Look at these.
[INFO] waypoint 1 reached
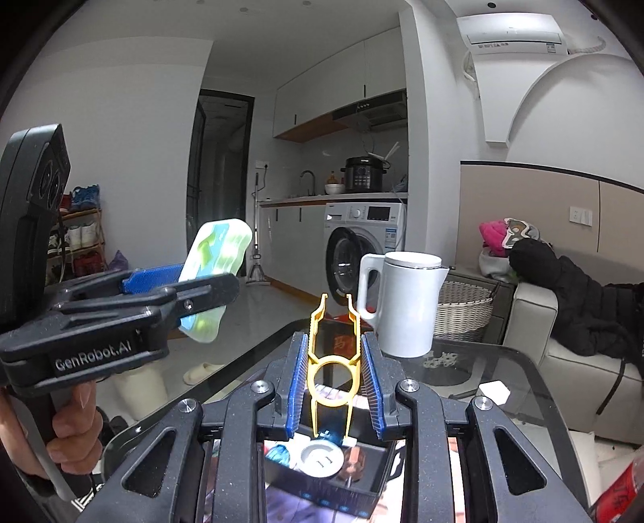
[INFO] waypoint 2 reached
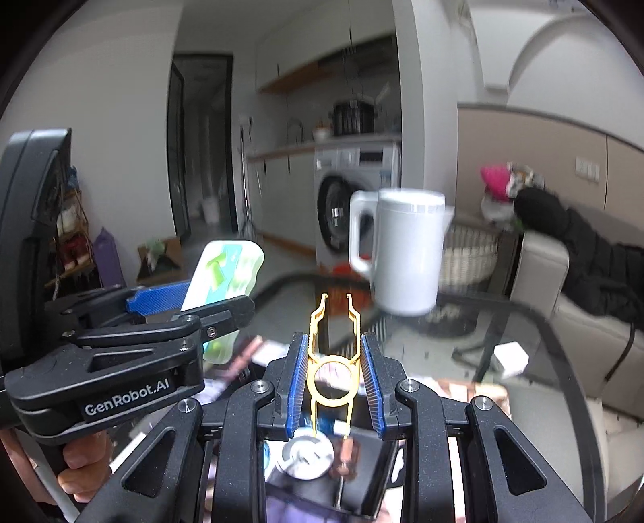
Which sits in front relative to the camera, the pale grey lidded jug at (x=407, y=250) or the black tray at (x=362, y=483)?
the black tray
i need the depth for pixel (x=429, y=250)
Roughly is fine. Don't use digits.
four hundred twenty-three millimetres
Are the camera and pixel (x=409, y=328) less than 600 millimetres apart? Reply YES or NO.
YES
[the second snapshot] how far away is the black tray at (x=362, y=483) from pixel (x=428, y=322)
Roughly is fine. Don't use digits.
three hundred twenty-one millimetres
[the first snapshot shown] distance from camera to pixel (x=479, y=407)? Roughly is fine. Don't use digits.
sixty-two millimetres
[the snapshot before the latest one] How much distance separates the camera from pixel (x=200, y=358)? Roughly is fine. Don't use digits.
one thousand one hundred fifty-five millimetres
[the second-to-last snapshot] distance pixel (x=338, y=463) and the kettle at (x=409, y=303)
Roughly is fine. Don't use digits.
three hundred fifty-three millimetres
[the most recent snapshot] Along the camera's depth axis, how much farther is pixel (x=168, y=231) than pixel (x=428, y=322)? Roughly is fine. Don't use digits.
nine hundred eighty-one millimetres
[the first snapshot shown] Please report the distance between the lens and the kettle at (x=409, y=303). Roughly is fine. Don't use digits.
five hundred five millimetres
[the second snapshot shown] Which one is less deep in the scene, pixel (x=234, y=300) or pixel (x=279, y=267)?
pixel (x=234, y=300)
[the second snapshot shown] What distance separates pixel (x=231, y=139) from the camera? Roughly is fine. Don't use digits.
two thousand forty millimetres
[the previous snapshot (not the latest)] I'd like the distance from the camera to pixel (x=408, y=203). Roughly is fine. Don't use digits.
one thousand two hundred thirty-eight millimetres
